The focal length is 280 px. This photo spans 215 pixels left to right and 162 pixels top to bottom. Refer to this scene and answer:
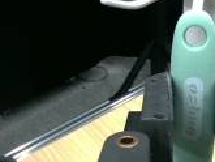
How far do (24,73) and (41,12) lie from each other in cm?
33.1

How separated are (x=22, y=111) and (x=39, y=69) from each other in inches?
11.09

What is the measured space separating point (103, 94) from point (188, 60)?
67.59 inches

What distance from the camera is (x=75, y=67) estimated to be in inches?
70.12

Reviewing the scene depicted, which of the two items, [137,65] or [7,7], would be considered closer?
[7,7]

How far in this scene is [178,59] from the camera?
9.4 cm

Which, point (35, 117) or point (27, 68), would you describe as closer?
point (27, 68)

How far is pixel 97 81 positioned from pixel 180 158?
1812 millimetres

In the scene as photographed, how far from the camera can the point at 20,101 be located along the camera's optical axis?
164.5cm

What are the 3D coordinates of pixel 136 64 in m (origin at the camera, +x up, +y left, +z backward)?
(0.097, -0.177, -1.698)

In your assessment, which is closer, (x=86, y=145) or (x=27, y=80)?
(x=86, y=145)

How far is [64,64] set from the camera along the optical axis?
172.0 centimetres

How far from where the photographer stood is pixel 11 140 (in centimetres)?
154.8

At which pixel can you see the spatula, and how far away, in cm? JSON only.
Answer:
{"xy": [193, 118], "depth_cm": 10.2}

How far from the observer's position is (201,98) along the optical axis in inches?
3.79

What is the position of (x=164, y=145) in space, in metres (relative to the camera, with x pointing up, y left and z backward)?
(-0.017, -0.016, -0.075)

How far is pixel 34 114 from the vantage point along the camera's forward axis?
1712mm

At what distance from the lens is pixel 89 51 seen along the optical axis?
1.79 metres
